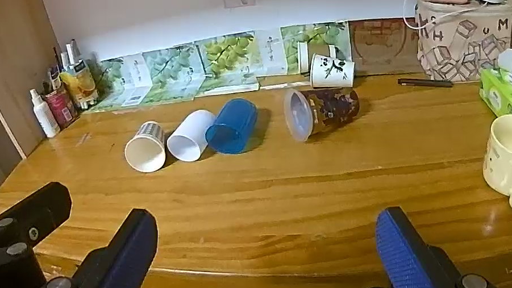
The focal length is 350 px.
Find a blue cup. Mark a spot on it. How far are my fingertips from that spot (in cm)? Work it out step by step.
Where the fingertips would meet: pixel (270, 215), depth ~ 12.9 cm
Blue cup: pixel (229, 132), depth ~ 57.6 cm
Forward = object depth - fingertip depth = 57.6 - 12.9 = 44.7 cm
Right of the fingertips ~ -6.5 cm
Down from the fingertips ~ -1.5 cm
Distance = sqrt(forward**2 + right**2 + down**2) = sqrt(44.7**2 + (-6.5)**2 + (-1.5)**2) = 45.2 cm
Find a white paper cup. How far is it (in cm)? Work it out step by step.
Location: (188, 142)
Opposite edges: (177, 158), (206, 110)
Apparent size = sqrt((206 - 177)**2 + (158 - 110)**2) = 56 px
Physical size ~ 10.0 cm
Depth = focal length * physical size / apparent size = 350 * 10.0 / 56 = 62.5 cm
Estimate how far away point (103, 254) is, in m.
0.085
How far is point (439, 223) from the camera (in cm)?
38.9
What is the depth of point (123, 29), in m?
0.818
